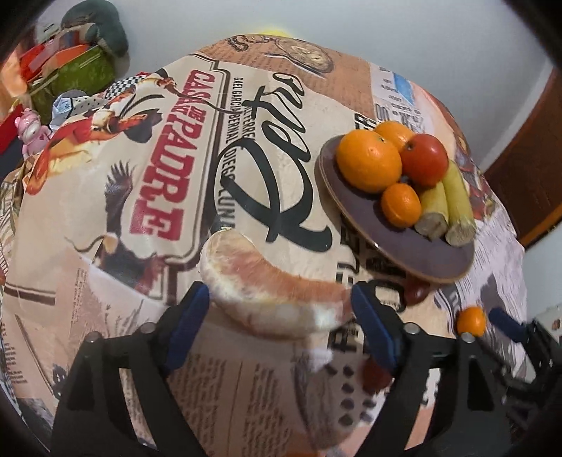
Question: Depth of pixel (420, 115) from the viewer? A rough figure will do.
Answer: Somewhere near 0.33 m.

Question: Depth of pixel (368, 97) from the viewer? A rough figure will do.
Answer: Somewhere near 0.33 m.

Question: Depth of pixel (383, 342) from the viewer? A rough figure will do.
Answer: Somewhere near 0.07 m.

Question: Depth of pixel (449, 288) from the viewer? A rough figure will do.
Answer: Somewhere near 0.15 m.

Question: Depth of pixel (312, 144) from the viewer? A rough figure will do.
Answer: Somewhere near 0.21 m.

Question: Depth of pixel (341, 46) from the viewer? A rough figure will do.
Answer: Somewhere near 0.82 m.

